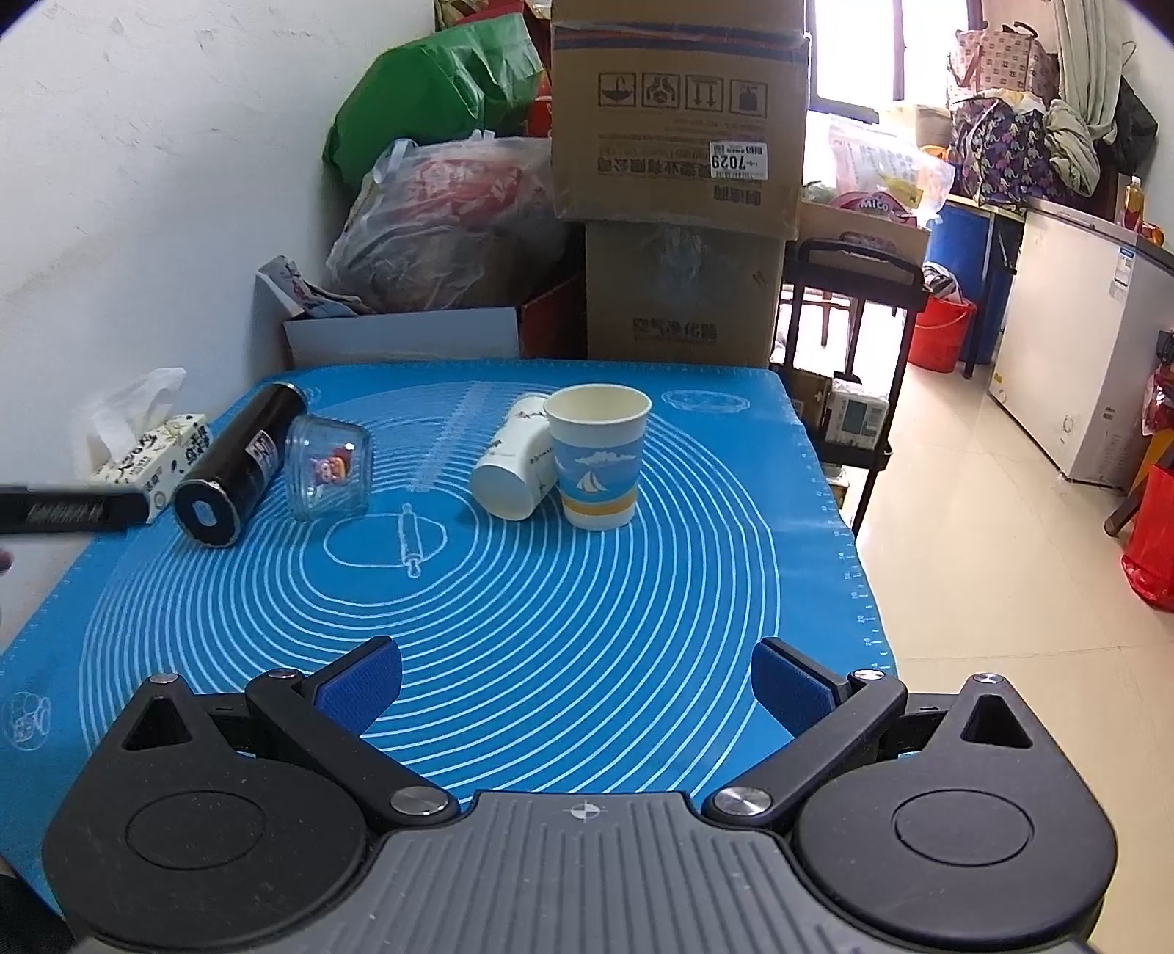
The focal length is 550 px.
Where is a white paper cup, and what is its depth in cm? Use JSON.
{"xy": [514, 470], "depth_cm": 36.7}
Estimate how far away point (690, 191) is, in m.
0.489
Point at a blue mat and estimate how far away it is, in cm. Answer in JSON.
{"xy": [588, 602], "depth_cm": 33.3}
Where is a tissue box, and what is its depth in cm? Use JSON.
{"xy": [158, 456], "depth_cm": 40.8}
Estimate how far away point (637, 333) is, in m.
0.685
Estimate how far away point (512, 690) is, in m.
0.282
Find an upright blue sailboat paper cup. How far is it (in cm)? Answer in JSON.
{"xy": [599, 467], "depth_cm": 35.5}
